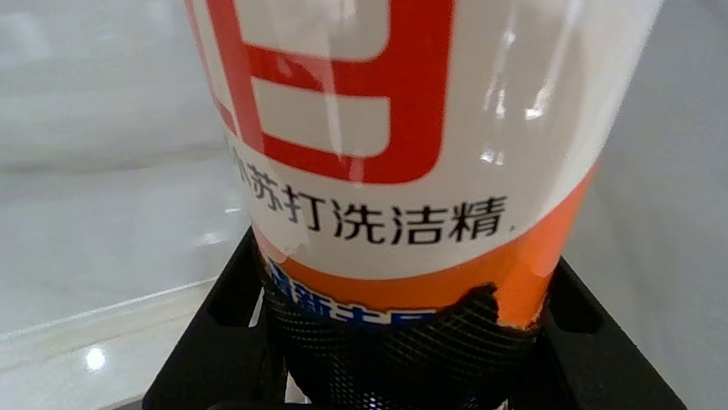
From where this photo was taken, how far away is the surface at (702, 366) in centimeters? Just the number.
54.6
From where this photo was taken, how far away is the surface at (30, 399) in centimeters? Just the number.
50.9
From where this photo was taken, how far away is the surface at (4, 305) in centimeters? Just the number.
47.7
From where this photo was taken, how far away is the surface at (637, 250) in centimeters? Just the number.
58.8
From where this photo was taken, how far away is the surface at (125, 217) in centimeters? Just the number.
49.1
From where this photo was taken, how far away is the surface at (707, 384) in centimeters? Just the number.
54.4
